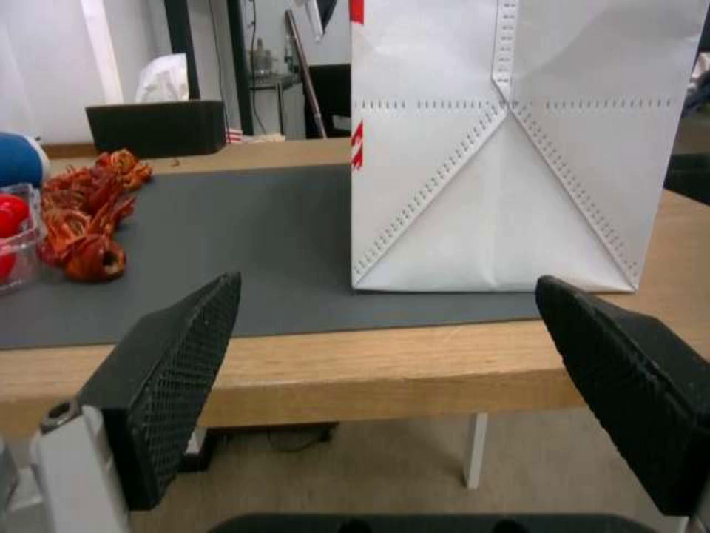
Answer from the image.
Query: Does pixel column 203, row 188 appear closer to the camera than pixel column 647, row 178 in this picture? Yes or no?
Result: no
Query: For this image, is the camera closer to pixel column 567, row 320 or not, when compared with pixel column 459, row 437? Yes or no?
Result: yes
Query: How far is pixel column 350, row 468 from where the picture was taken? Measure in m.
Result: The depth is 1.216 m.
